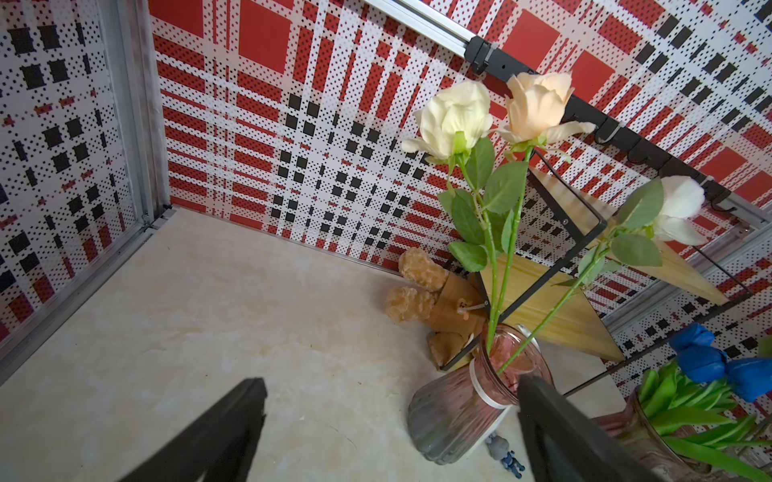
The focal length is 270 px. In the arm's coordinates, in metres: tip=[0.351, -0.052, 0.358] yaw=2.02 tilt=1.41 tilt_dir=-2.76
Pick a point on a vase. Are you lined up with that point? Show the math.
Vase: at (455, 413)
Spot straight below the gripper: below the picture
Offset right in the picture ~ 0.195 m
Offset up in the picture ~ 0.110 m
Picture right, in the arm's axes = (cos(yaw), sin(yaw)) = (cos(2.02), sin(2.02)) = (-0.434, 0.901)
Picture up, in the arm's axes = (-sin(yaw), cos(yaw)) = (-0.901, -0.434)
Move = offset right * picture right + offset up * picture up = 0.195 * (-0.434, 0.901) + 0.110 * (-0.901, -0.434) = (-0.184, 0.128) m
Target = tip + move = (0.351, -0.052) + (-0.184, 0.128) = (0.167, 0.076) m
Distance to move = sqrt((-0.184)**2 + 0.128**2) = 0.224 m
Lined up (within 0.02 m)? 0.224 >= 0.02, so no
